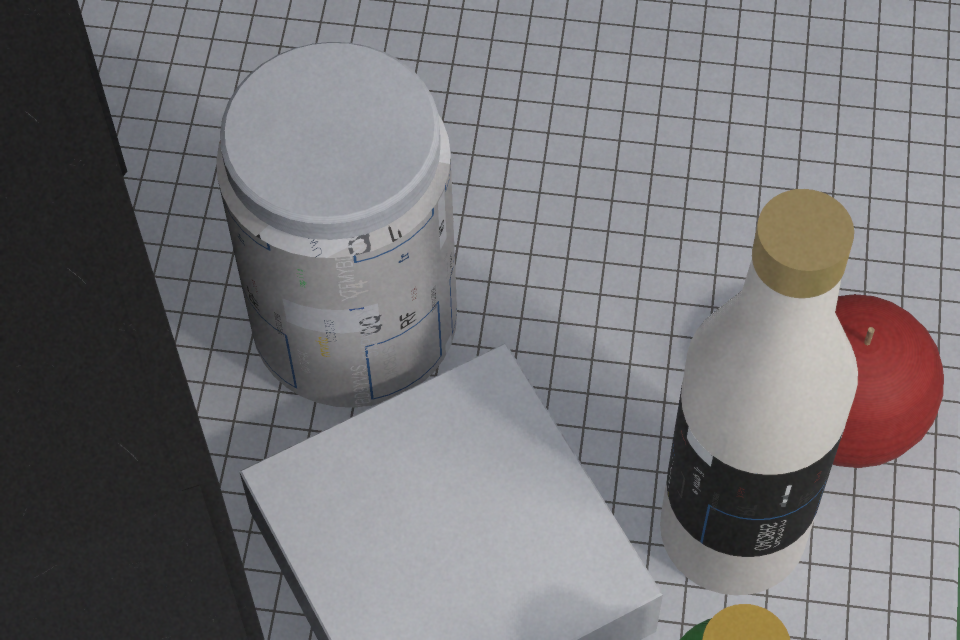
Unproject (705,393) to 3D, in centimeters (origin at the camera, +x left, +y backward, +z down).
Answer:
(-7.8, -70.6, 2.5)

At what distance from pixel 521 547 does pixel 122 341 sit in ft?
0.886

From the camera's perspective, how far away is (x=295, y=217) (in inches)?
29.12

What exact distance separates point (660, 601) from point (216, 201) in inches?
11.02

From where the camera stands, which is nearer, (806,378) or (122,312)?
(122,312)

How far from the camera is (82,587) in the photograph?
1.830ft

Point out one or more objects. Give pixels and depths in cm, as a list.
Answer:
- bottle (763, 405): 69.1 cm
- jar (341, 221): 73.9 cm

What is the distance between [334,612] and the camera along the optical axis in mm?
778

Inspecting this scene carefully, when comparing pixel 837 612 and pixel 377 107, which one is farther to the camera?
pixel 837 612

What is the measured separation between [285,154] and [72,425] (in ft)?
0.743

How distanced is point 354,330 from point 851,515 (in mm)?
219

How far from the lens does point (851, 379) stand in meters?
0.707

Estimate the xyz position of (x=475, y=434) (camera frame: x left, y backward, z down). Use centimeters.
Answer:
(0.2, -81.4, 4.5)

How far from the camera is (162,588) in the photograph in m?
0.576

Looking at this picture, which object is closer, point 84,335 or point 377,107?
point 84,335

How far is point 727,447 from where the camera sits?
714mm

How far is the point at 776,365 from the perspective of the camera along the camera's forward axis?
0.679m

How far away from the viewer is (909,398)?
803mm
